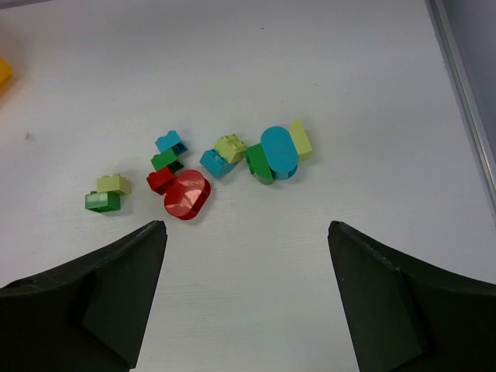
Q1. If the robot clears objects from right to left in the image, which does it pick first, the yellow-green brick at [297, 129] or the green brick at [98, 201]?
a. the green brick b. the yellow-green brick
A1. b. the yellow-green brick

Q2. Which side of the image, right or left, is nearer to the green brick at [98, 201]?
a. right b. left
A2. b. left

